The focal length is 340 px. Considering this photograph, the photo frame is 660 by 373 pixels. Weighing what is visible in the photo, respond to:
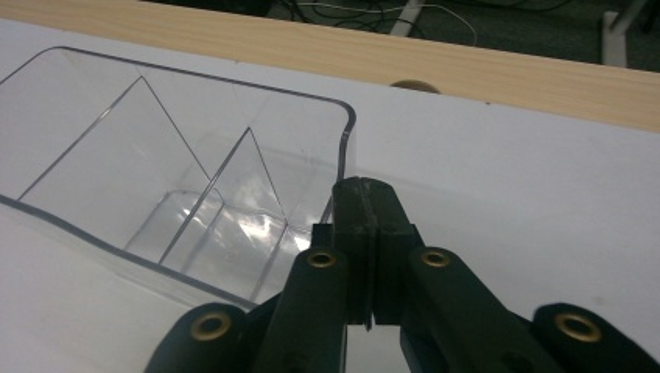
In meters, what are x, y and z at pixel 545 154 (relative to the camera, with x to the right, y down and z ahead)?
(0.134, -0.019, 0.207)

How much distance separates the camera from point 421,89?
0.927ft

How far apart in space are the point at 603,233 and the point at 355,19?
1.460m

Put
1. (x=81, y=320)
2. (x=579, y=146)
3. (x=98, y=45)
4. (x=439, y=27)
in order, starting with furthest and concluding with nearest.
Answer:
(x=439, y=27)
(x=98, y=45)
(x=579, y=146)
(x=81, y=320)

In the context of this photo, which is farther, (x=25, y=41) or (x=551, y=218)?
(x=25, y=41)

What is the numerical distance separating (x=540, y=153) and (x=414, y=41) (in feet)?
0.558

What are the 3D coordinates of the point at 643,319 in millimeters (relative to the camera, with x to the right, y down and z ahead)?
(143, 61, 153)

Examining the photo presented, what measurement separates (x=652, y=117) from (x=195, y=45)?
1.299ft

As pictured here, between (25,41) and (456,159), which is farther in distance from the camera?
(25,41)

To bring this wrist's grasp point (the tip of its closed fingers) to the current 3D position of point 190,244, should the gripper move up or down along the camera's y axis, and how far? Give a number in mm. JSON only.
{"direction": "down", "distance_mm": 27}

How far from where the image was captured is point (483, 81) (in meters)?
0.283

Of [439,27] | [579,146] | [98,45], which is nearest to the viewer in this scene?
[579,146]

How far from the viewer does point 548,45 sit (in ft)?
4.178

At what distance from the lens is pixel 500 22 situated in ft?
4.516

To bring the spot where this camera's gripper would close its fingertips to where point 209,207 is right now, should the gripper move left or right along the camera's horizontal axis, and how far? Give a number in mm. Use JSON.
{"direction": "left", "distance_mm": 80}

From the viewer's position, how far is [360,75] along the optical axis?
11.75 inches

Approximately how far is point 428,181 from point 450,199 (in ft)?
0.056

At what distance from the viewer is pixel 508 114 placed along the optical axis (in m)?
0.228

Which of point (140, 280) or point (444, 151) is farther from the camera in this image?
point (444, 151)

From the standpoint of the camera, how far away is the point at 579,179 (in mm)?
196

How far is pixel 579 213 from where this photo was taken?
184 mm

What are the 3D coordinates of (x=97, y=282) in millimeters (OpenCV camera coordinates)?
(-127, 53, 184)

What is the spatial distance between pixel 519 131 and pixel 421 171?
0.074 meters

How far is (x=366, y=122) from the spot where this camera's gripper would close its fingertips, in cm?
13.3

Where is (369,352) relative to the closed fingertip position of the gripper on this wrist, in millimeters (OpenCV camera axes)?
(10, 70, 42)

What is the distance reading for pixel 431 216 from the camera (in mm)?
190

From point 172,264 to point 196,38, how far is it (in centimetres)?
26.0
